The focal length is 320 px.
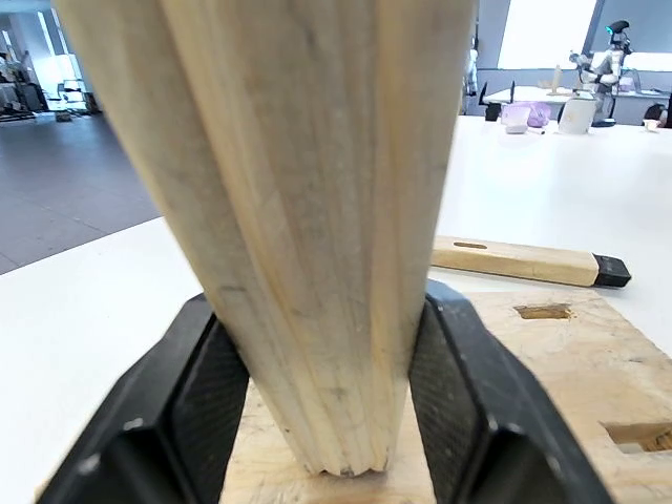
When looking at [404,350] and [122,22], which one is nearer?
[122,22]

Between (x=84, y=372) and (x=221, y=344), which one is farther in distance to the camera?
(x=84, y=372)

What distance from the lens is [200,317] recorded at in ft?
0.22

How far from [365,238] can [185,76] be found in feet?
0.11

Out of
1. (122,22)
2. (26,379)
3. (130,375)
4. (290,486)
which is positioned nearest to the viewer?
(122,22)

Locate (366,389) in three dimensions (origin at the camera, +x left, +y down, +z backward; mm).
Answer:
(-8, 31, -81)

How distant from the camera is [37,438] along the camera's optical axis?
160 mm

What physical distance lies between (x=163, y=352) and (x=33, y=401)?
192mm

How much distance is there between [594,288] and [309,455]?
0.957ft

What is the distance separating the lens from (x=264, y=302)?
61 mm

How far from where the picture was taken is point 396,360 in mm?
76

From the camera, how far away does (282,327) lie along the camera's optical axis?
65 millimetres

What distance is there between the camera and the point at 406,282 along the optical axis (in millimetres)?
61

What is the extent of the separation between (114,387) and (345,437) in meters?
0.07

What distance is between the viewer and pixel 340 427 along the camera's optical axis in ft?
0.30

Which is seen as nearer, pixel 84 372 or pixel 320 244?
pixel 320 244

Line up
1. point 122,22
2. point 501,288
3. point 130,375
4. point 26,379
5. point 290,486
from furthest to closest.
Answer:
point 501,288, point 26,379, point 290,486, point 130,375, point 122,22

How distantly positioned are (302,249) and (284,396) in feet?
0.16

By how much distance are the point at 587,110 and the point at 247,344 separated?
1.19 m

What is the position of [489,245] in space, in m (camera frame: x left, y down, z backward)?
(-0.140, -0.021, -0.289)

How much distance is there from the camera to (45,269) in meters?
0.29

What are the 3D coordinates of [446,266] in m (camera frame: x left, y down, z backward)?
(-0.101, -0.002, -0.287)

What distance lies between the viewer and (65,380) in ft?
0.62
